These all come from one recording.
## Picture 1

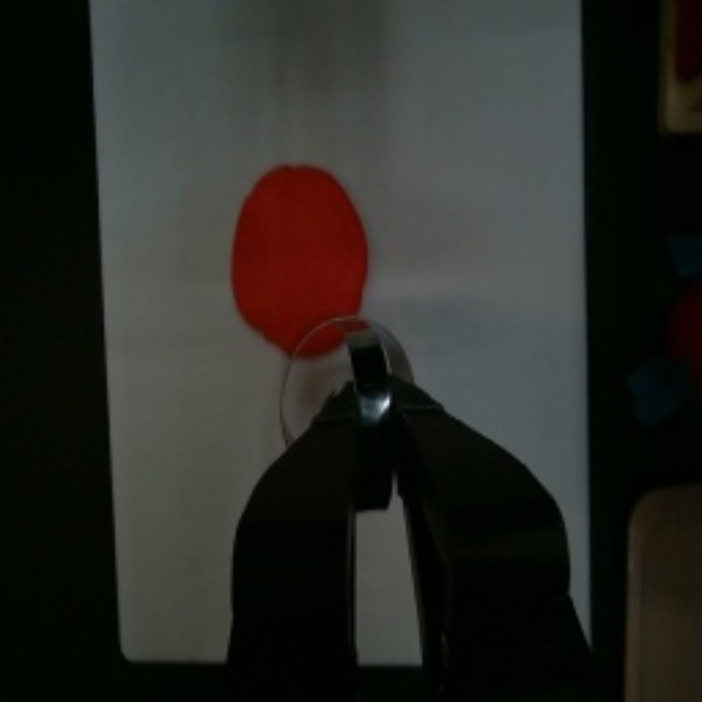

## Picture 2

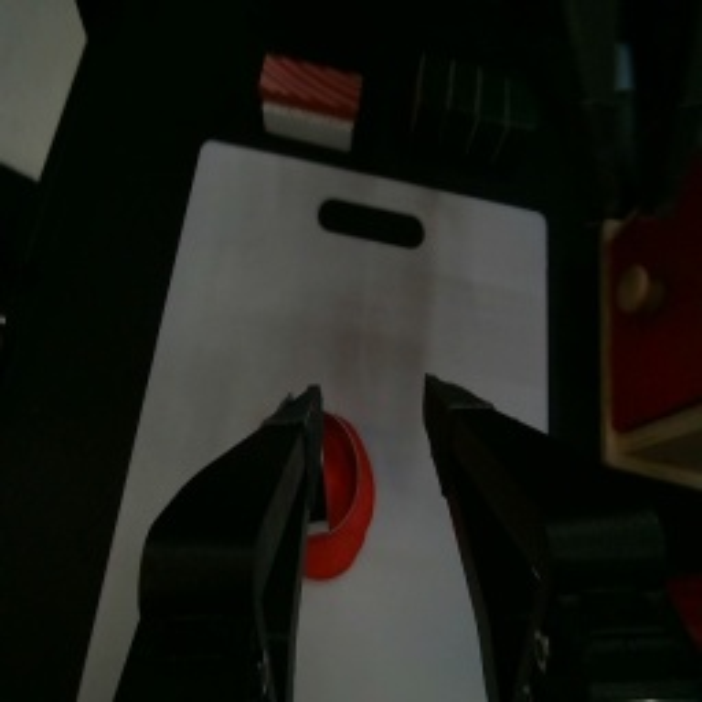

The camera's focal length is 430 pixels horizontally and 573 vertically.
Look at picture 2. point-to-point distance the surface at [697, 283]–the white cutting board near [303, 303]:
27.0 centimeters
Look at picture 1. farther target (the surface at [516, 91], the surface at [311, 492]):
the surface at [516, 91]
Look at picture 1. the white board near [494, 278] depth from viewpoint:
24.4 centimeters
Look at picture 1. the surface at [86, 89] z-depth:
26.1 centimeters
